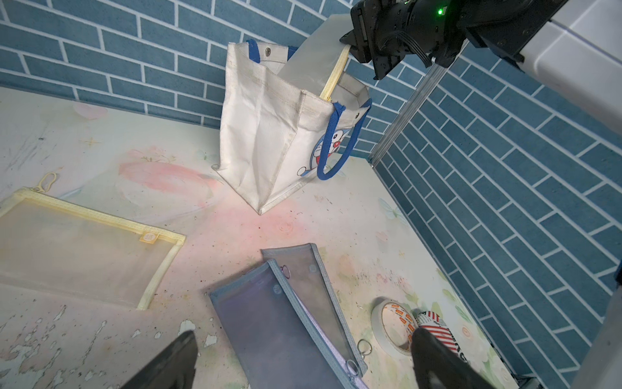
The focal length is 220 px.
What's the range from the camera to the grey pouch at (x=286, y=357) in inches?
=> I'd say 13 in.
How far must the arm move sideways so the gripper is aligned with the canvas bag at (x=277, y=122) in inches?
=> Around 2 in left.
From where this photo was taken, how far away is the tape roll in inches?
=> It's roughly 17 in from the lens.
If the end effector should aim straight at the grey pouch at (x=286, y=357), what in-plane move is needed in inches?
=> About 1 in left and 9 in down.
